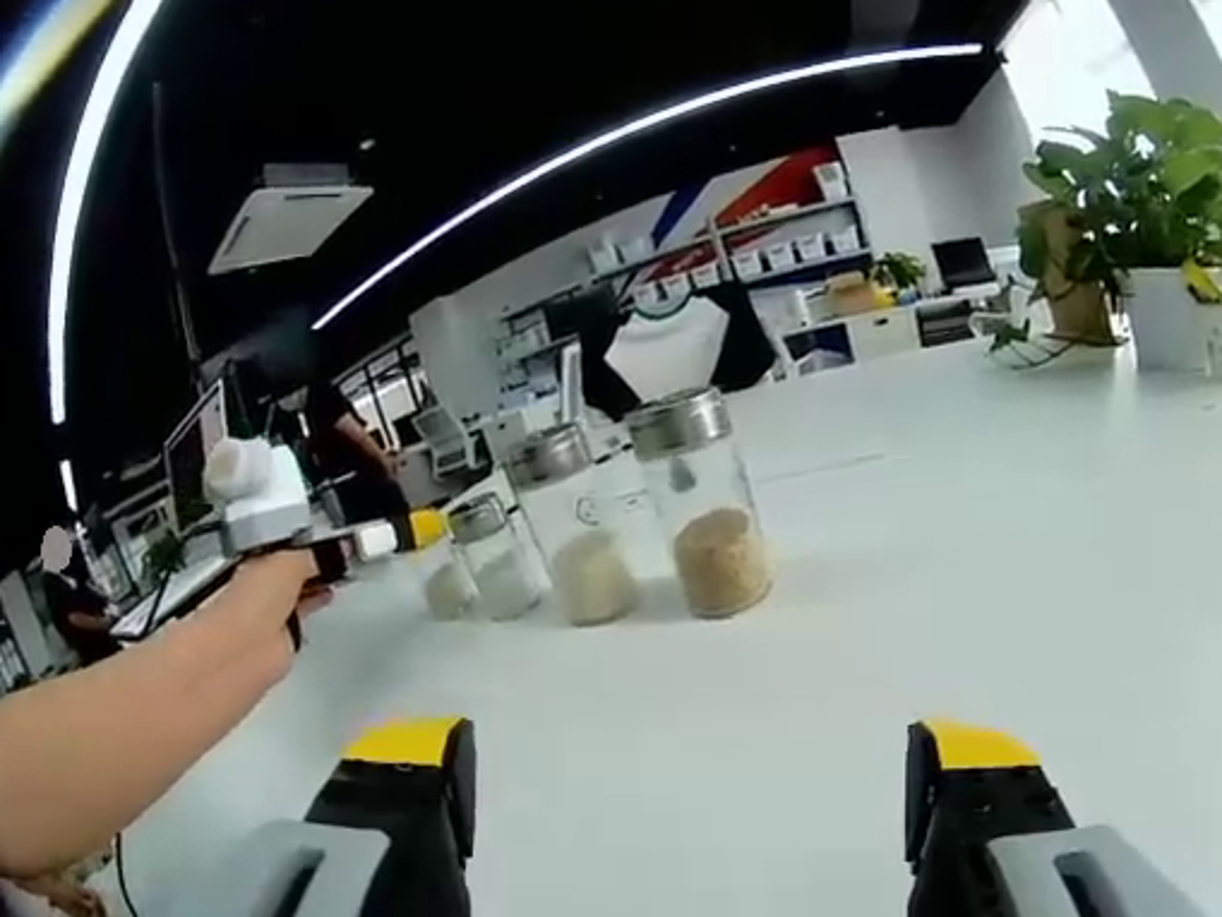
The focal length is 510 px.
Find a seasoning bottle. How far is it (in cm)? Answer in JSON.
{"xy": [683, 430], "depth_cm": 25.0}
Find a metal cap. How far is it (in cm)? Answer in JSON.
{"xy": [474, 519], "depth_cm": 33.5}
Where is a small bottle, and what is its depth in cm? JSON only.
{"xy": [495, 560], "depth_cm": 34.7}
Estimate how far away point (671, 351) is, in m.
1.185
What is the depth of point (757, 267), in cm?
455.0
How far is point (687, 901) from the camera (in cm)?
12.3
